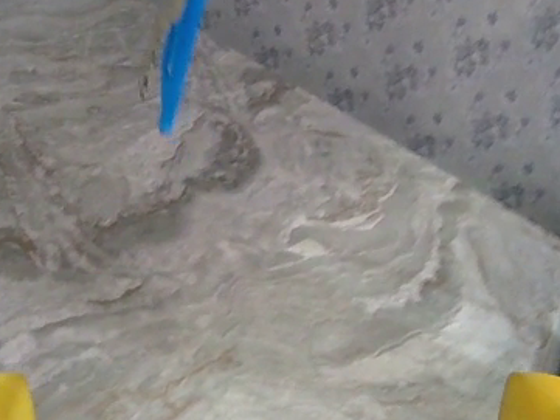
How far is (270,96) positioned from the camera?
667 millimetres

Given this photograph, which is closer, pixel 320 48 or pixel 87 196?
pixel 87 196

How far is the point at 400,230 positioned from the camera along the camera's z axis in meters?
0.559

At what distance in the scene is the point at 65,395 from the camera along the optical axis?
1.132 ft

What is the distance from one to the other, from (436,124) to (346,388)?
41.1cm

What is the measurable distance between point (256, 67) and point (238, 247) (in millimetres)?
303

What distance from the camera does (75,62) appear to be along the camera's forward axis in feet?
1.969

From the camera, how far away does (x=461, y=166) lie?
0.734m

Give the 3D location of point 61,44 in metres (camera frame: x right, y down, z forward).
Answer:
(-0.228, -0.173, 0.617)

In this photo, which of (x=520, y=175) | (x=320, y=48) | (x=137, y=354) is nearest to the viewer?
(x=137, y=354)

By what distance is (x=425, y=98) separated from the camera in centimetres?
71.9

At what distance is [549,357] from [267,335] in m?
0.235

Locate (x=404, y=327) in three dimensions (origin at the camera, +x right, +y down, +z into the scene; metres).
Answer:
(0.093, 0.089, 0.469)

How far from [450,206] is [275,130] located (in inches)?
7.50

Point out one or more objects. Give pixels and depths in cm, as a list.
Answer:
- keys (193, 6): 8.5 cm

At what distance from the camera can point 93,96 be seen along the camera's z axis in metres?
0.567

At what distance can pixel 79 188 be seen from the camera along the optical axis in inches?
18.55

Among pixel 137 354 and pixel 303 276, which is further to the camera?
pixel 303 276
